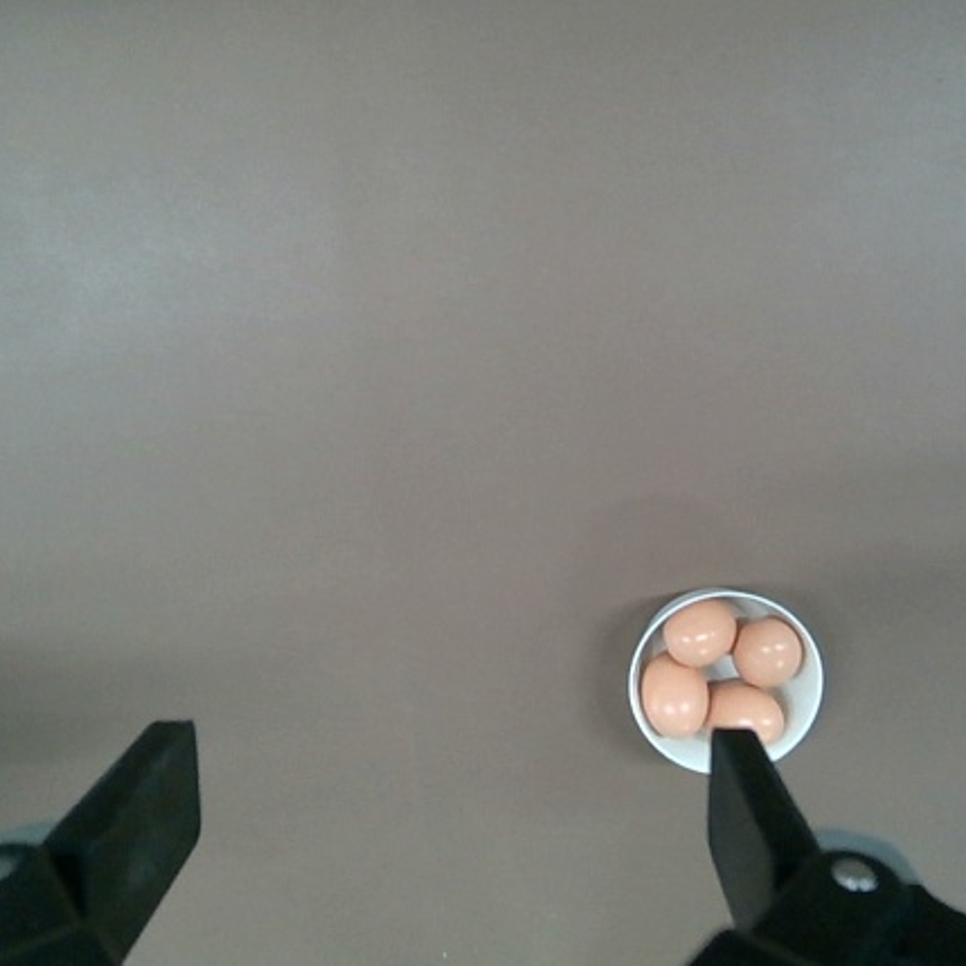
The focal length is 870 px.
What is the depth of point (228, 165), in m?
0.551
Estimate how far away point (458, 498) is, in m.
0.573
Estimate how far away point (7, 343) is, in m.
0.571
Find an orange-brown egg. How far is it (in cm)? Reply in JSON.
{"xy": [766, 649], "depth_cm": 52.8}
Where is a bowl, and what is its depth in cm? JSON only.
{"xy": [800, 694], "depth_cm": 54.1}
